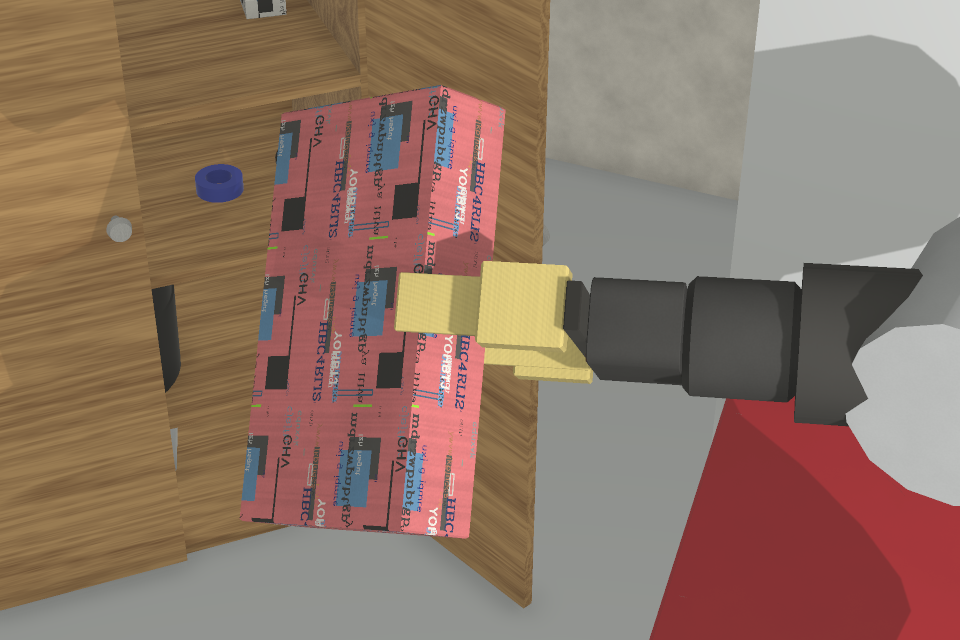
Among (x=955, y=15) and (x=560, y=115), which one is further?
(x=560, y=115)

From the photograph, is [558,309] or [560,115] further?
[560,115]

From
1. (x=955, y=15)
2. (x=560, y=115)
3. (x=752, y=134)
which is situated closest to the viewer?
(x=955, y=15)

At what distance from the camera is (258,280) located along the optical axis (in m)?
2.356

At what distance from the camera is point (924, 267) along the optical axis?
2.216 feet

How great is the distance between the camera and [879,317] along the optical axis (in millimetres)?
655

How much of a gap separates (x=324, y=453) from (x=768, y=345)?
0.587 ft

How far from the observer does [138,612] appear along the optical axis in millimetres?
2174

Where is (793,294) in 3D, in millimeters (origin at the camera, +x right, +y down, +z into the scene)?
(120, -10, 673)

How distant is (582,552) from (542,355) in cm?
154.6

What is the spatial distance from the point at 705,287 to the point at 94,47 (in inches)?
48.88

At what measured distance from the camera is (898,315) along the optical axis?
2.119 ft

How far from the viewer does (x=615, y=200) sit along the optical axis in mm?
2931

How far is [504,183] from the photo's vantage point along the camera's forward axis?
184.4 centimetres

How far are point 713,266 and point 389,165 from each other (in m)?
2.121

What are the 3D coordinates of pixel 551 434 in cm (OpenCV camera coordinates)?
(10.0, 16.0, 244.9)

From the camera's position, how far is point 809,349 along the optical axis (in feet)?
2.155

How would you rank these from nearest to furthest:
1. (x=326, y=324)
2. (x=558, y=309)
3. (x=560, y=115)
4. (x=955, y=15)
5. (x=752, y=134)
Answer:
1. (x=558, y=309)
2. (x=326, y=324)
3. (x=955, y=15)
4. (x=752, y=134)
5. (x=560, y=115)

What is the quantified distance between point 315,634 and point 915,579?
1333 millimetres

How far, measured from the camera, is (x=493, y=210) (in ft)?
2.306

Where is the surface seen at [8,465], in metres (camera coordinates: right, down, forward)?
(-0.551, 0.170, 2.051)

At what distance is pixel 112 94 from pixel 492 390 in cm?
54.5
